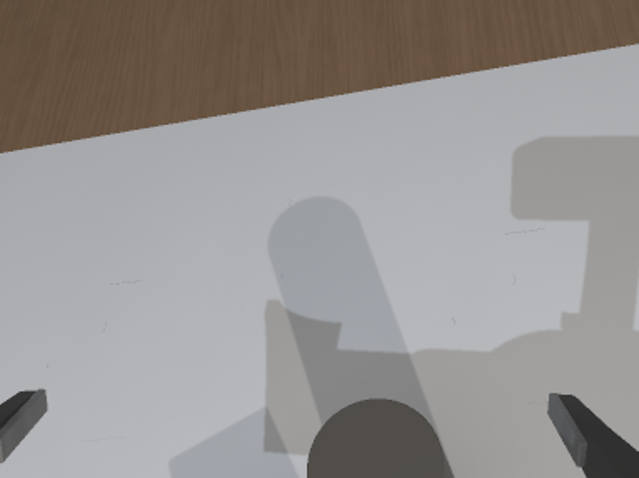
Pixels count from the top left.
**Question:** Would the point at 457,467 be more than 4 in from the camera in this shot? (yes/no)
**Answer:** yes

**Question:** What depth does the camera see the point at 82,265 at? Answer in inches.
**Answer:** 12.9 in

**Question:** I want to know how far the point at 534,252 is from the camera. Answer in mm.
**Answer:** 273 mm

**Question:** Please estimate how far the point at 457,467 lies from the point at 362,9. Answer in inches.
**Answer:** 53.4 in

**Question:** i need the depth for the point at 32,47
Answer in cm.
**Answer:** 169.9 cm

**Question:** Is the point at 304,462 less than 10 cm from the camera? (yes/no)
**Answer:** no

